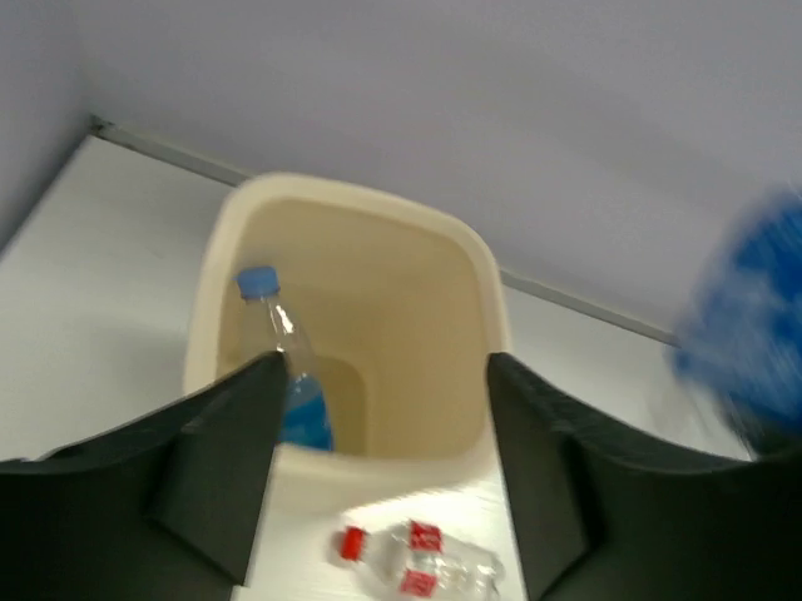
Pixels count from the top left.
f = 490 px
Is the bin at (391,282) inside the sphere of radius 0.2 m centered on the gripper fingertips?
no
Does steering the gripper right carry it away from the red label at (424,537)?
no
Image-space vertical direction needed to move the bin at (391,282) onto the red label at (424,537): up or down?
down
